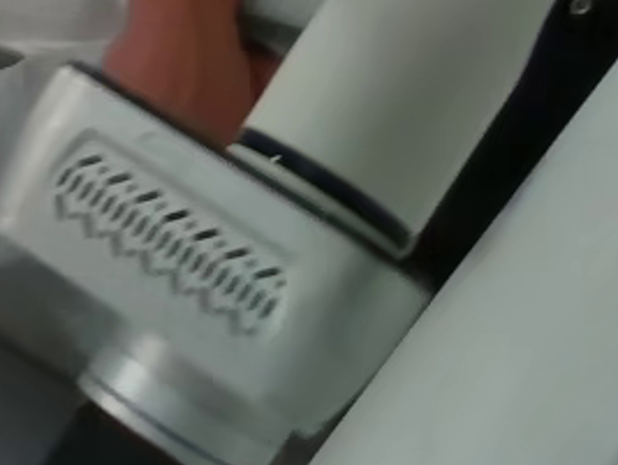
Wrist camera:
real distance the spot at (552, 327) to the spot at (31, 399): 61 centimeters.
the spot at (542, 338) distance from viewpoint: 55 centimeters.
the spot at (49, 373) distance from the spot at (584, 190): 64 centimeters.
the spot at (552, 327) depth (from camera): 55 centimeters.
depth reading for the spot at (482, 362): 59 centimeters.
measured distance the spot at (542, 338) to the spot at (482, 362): 5 centimeters.
